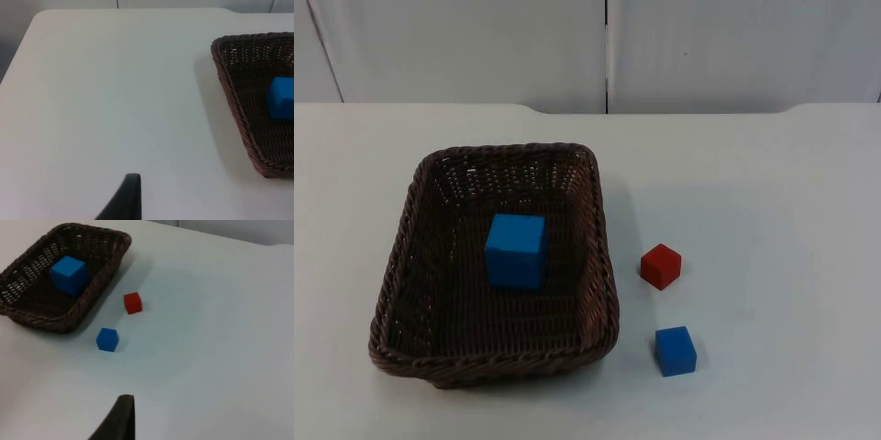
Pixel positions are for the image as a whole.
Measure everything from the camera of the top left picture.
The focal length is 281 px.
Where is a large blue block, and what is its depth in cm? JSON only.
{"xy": [281, 98], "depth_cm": 44.8}
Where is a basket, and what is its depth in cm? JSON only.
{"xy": [238, 115], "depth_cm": 42.1}
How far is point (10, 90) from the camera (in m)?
0.560
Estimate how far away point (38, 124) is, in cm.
50.3
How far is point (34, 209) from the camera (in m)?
0.406
